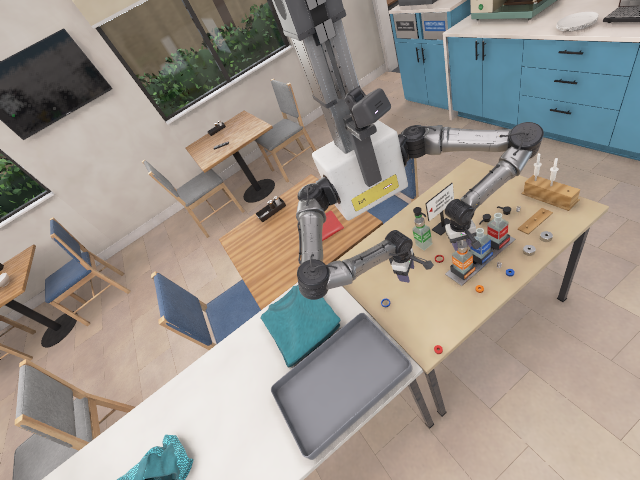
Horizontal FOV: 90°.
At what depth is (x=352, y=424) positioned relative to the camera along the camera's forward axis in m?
1.090

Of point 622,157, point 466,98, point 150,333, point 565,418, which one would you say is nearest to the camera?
point 565,418

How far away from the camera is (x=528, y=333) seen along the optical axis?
5.992 feet

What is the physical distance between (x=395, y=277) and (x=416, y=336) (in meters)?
0.301

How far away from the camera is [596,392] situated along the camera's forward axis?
155.3 centimetres

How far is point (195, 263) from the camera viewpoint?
132.46 inches

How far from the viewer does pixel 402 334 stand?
129.7cm

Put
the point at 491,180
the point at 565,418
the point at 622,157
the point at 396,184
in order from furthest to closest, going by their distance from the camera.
the point at 622,157
the point at 565,418
the point at 396,184
the point at 491,180

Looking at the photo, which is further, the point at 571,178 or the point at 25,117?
the point at 25,117

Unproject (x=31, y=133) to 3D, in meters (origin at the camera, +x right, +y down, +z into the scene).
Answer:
(-2.768, -1.022, 3.089)

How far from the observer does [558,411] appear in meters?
1.556

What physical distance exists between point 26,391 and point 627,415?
2.892 metres

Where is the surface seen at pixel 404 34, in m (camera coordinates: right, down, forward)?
(0.898, -2.185, 3.424)

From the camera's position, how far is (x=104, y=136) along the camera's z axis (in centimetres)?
345.9

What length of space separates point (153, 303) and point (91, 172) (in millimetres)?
1674

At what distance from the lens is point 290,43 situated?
13.089 ft

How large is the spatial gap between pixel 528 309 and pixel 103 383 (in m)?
3.260

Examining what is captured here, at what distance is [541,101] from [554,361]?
79.08 inches

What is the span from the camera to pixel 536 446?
1501mm

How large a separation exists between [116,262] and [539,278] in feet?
14.168

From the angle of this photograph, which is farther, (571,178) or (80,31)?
(80,31)

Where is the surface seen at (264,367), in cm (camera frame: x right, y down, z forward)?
(-23.5, 53.9, 136.1)

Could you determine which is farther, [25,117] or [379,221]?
[25,117]
